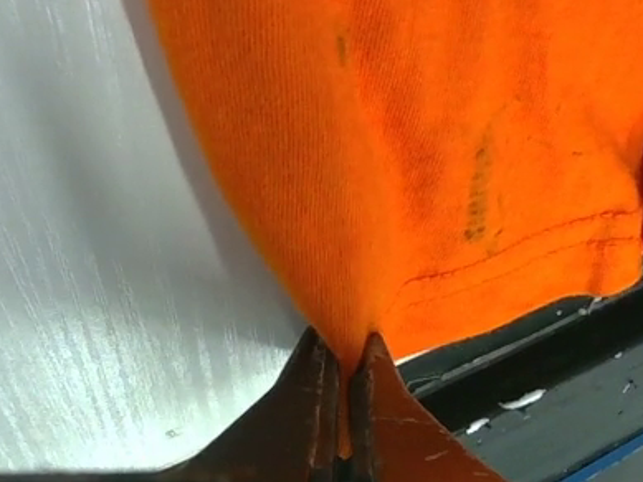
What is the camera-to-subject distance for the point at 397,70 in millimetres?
117

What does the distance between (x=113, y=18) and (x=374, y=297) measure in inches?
2.67

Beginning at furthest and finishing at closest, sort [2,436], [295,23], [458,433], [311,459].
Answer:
[458,433] → [2,436] → [295,23] → [311,459]

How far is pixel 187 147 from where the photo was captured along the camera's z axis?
113 millimetres

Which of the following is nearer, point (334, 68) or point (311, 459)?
point (311, 459)

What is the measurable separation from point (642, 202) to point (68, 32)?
5.08 inches

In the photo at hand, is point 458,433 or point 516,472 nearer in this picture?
point 458,433

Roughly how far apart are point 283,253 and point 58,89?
0.147 ft

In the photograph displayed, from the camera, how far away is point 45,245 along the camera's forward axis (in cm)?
11.1

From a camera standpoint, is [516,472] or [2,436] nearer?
[2,436]

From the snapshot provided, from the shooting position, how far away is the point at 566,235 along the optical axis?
0.156 metres

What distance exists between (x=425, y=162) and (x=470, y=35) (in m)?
0.023

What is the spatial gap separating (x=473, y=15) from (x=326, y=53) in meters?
0.027

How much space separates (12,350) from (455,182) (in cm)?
8.3

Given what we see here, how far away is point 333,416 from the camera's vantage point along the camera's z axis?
10.1 centimetres

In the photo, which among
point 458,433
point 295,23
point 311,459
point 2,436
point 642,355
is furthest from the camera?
point 642,355

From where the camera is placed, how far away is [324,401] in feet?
0.340

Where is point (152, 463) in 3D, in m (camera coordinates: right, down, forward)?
(-0.036, 0.047, 0.151)

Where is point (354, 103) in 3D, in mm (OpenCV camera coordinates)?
(5, -22, 115)

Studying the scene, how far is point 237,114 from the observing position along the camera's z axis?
0.354 feet

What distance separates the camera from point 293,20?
0.102 meters

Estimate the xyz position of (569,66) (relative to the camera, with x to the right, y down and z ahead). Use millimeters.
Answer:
(47, -33, 134)

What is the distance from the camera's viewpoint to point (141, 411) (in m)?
0.141
